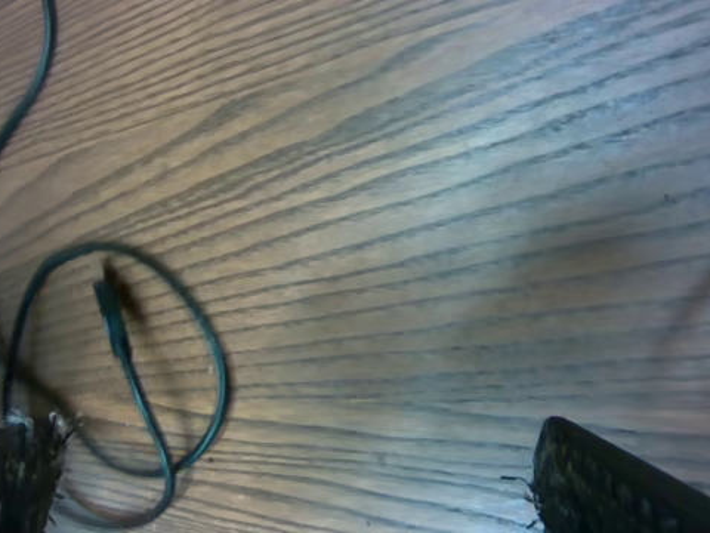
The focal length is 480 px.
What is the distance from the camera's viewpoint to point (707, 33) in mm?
132

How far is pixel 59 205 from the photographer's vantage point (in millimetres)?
222

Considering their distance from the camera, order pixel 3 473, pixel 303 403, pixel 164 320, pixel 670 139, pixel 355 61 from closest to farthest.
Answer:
pixel 3 473
pixel 670 139
pixel 355 61
pixel 303 403
pixel 164 320

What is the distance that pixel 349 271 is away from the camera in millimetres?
172

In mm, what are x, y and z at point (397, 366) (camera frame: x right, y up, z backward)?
(14, -35, -170)

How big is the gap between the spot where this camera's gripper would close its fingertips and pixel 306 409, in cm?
9.3

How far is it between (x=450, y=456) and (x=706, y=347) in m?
0.080

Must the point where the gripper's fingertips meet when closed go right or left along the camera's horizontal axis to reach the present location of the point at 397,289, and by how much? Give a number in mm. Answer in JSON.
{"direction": "right", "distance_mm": 24}

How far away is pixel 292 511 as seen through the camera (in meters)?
0.192

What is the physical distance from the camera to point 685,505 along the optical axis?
67mm

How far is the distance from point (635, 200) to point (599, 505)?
9.0 cm

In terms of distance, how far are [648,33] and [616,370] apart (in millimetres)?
93

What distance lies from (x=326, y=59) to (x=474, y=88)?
52mm

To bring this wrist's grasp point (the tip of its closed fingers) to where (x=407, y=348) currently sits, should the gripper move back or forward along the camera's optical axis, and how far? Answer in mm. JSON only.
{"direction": "forward", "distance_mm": 74}

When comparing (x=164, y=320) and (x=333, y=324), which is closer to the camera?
(x=333, y=324)

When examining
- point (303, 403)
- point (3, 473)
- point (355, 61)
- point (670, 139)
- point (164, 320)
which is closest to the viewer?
point (3, 473)

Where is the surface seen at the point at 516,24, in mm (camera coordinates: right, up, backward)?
(47, 72, -146)

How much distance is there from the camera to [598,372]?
0.148 meters

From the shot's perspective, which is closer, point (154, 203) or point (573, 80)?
point (573, 80)

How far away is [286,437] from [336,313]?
5.6 cm

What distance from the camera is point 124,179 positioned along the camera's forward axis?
205 millimetres

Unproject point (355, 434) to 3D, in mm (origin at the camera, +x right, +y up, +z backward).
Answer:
(0, -62, -178)

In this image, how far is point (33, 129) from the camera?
224mm

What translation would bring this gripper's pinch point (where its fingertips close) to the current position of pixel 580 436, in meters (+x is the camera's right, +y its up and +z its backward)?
(0.049, 0.005, 0.006)

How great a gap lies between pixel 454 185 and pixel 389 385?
72 mm

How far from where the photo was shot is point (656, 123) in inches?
5.40

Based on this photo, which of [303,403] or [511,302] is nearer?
[511,302]
